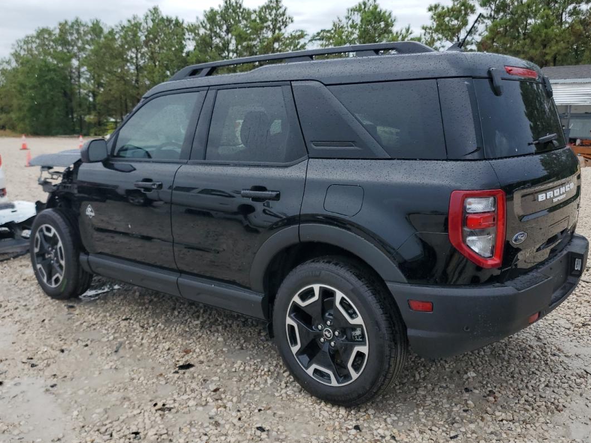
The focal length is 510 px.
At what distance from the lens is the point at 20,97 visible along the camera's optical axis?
49.7m

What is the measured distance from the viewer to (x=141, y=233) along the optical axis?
3768 mm

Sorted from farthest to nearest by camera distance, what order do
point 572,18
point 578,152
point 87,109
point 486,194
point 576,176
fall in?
point 87,109
point 572,18
point 578,152
point 576,176
point 486,194

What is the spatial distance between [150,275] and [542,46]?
39.1 metres

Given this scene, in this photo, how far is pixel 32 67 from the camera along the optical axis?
50.3 metres

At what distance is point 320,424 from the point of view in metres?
2.80

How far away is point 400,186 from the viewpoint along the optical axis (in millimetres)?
2510

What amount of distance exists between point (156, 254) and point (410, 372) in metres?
1.93

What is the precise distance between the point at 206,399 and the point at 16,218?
396 cm

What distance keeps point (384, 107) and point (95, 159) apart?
241cm

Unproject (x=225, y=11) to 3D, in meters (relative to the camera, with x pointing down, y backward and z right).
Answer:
(-16.80, -40.60, -5.59)

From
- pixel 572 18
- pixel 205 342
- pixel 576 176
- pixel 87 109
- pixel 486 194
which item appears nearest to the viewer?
pixel 486 194

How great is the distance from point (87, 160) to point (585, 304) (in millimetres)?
4282

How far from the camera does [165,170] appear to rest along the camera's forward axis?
3.61m

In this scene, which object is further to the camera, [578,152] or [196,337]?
[578,152]

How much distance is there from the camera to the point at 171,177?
354 cm

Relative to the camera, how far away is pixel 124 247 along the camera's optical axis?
3.94 metres

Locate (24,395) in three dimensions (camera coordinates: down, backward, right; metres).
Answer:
(1.05, -3.13, -1.63)

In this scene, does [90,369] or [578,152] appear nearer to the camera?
[90,369]

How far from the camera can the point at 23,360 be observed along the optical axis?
141 inches

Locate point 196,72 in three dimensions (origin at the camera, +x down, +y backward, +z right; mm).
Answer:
(-1151, -3944, -761)

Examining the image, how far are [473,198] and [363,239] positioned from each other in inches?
22.7

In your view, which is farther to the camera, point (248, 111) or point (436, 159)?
point (248, 111)
